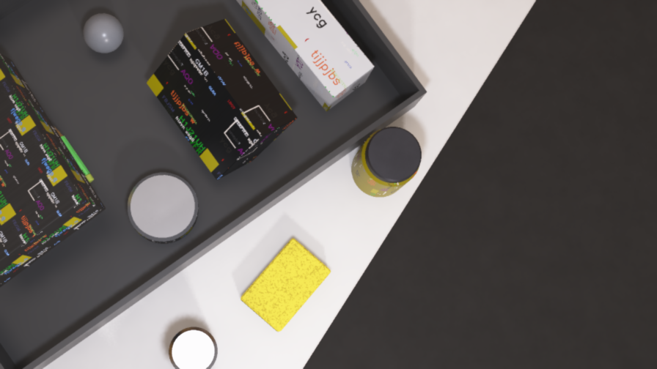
How far does the can at pixel [193, 349] lie from the point of view of this shot?
=> 101.8 cm
Guess how far the sponge at pixel [285, 285] is from the lens.
=> 114.9 cm
How far back from the box at pixel [220, 98] is the point at [396, 296] along the optical axis?
=> 91.8 cm
Estimate the distance from the camera to the point at [551, 137].
=> 211.2 cm
Which is more close to camera, the point at [625, 110] or the point at [268, 236]?
=> the point at [268, 236]
How far do you reckon the box at pixel [220, 98] is from the sponge at pixel [285, 285]?
=> 24.3 cm
